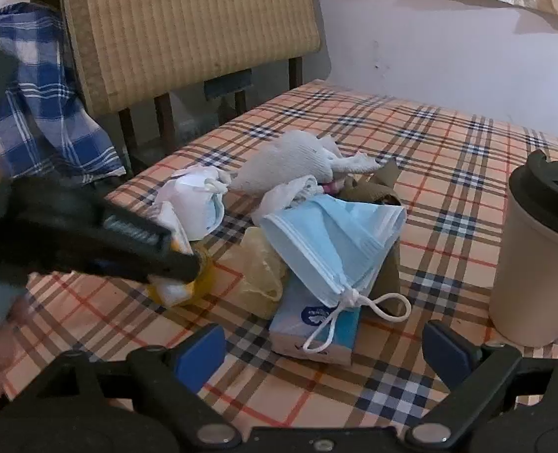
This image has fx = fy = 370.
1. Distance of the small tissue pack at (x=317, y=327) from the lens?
The depth is 204 mm.
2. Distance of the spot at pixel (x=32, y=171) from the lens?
The depth is 640 mm.
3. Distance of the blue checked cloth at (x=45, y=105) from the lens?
The depth is 648 mm.
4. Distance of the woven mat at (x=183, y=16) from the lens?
The depth is 787 mm.
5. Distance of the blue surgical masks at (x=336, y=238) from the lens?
The depth is 207 mm.
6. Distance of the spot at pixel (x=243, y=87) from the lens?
The depth is 1043 mm.
